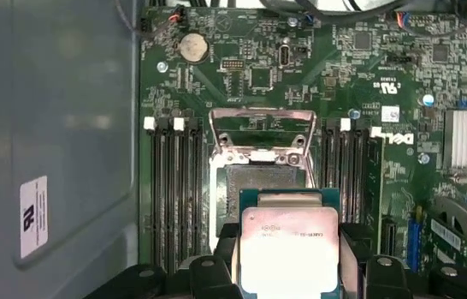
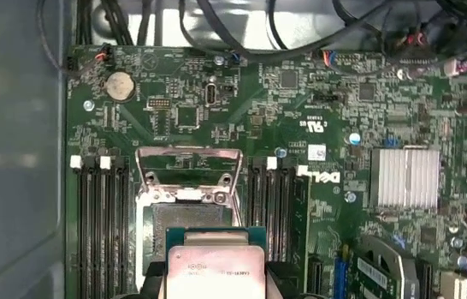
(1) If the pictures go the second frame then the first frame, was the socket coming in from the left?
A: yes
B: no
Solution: A
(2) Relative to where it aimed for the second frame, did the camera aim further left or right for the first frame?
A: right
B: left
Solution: B
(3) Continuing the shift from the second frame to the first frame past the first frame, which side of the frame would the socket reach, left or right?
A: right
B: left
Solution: A
